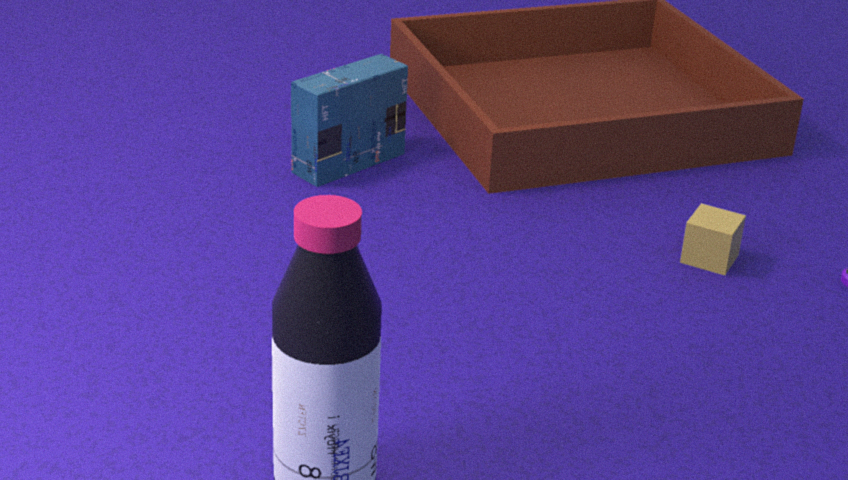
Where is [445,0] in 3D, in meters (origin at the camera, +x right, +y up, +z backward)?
(0.021, 0.235, -1.311)

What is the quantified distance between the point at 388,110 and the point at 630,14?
0.32m

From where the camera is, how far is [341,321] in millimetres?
596

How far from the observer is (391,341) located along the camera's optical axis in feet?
2.60

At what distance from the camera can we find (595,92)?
112.3cm

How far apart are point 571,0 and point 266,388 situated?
702mm

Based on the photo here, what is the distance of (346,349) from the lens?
0.60 m

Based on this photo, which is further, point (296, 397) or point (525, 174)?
point (525, 174)

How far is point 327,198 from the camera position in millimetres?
603

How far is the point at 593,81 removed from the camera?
1.14 m

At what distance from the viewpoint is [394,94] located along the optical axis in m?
0.98

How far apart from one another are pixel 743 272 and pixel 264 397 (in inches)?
13.28

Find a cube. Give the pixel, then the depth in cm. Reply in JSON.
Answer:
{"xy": [712, 239], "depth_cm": 87.0}

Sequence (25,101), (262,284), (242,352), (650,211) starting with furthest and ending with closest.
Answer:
1. (25,101)
2. (650,211)
3. (262,284)
4. (242,352)

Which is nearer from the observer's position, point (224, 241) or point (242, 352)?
point (242, 352)

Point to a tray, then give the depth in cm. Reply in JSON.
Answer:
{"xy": [586, 83], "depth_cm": 113.9}

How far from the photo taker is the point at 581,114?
108.2 cm

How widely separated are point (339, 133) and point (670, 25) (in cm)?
37.6

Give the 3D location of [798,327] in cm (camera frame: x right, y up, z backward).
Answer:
(23.2, -5.4, -82.7)
